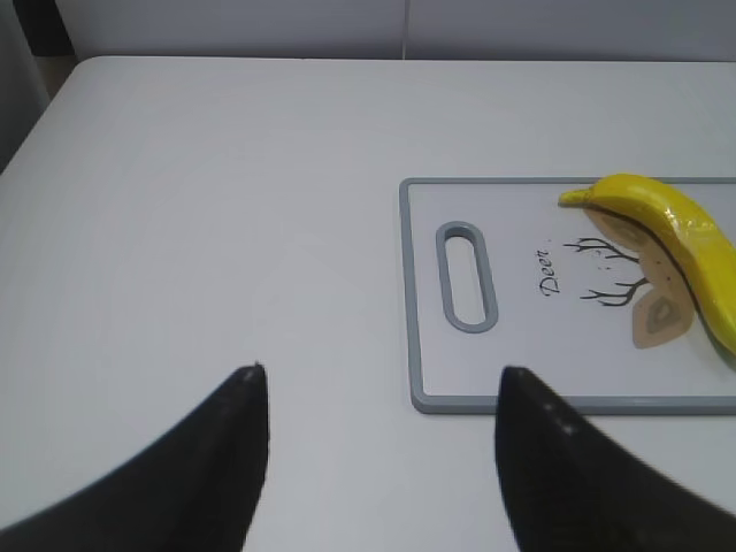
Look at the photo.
In this image, the yellow plastic banana sits on the gripper's right.
The white grey-rimmed cutting board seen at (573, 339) lies roughly 12.7 inches from the fingertips.
Along the gripper's pointing direction, the yellow plastic banana lies ahead of the fingertips by 11.5 inches.
